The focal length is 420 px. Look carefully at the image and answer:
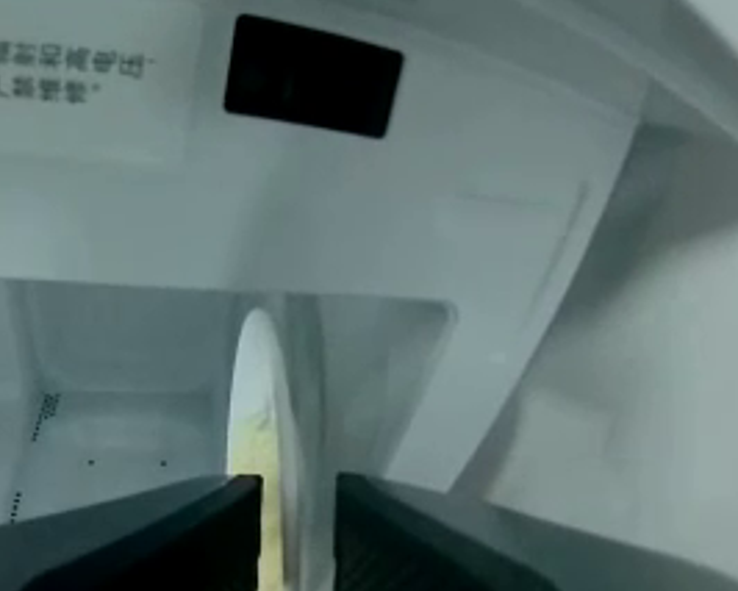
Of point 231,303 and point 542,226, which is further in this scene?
point 231,303

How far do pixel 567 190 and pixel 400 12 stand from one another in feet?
0.151

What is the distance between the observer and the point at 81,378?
1.052 ft

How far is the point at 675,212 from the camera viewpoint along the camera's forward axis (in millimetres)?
83

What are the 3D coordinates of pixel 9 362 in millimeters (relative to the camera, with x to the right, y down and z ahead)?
(-271, 54, 248)

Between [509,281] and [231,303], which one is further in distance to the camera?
[231,303]

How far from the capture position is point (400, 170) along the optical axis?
2.40 inches

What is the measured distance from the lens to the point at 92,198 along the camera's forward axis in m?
0.046

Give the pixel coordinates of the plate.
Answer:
[270, 542]

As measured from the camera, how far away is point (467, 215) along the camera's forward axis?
0.070 m

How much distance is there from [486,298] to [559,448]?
5.9 centimetres

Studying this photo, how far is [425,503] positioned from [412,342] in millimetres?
36

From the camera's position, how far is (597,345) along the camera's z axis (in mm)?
103

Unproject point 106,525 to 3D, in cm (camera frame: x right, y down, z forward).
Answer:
(-4.5, 4.2, 6.1)

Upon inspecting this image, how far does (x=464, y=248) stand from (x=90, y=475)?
1.174 ft

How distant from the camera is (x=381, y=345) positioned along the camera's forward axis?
109 mm

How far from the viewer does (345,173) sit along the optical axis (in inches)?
2.28
